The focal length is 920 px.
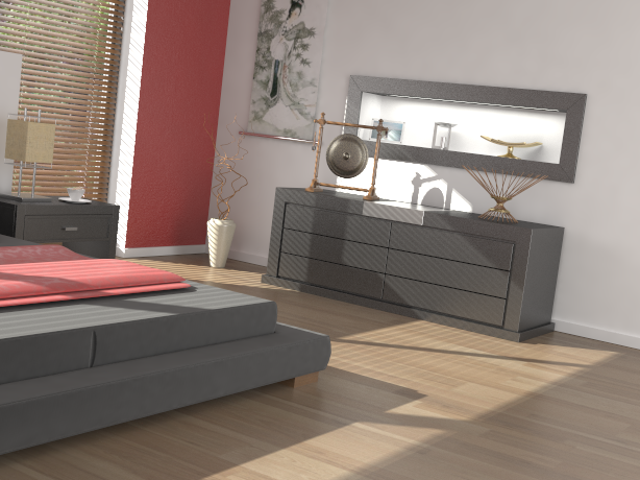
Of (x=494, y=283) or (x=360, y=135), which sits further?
(x=360, y=135)

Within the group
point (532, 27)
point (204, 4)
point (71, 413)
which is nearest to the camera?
point (71, 413)

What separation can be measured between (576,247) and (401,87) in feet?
4.97

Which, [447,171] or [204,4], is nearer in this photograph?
[447,171]

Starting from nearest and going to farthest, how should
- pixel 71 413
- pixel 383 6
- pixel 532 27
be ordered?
pixel 71 413
pixel 532 27
pixel 383 6

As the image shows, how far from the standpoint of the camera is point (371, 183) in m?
5.68

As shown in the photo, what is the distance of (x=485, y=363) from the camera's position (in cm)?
429

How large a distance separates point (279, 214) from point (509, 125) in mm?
1534

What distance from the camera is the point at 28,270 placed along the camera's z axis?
333 centimetres

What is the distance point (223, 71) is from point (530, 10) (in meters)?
2.34

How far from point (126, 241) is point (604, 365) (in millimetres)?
3213

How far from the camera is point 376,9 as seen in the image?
19.6ft

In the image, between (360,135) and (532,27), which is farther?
(360,135)

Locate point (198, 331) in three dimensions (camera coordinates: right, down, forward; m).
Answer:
(-0.42, 0.31, 3.21)

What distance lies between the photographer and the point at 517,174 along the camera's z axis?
16.2 ft

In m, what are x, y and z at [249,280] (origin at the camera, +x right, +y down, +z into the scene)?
(-0.44, 0.25, 5.86)

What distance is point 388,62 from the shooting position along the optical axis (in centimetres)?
593

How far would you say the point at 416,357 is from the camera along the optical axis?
4.26 metres

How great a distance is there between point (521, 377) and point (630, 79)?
6.42ft

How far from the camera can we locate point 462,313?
507 cm

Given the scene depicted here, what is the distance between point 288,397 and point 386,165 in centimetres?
283

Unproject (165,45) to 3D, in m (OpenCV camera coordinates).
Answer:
(-1.03, -1.29, 6.19)

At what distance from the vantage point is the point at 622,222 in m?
5.11
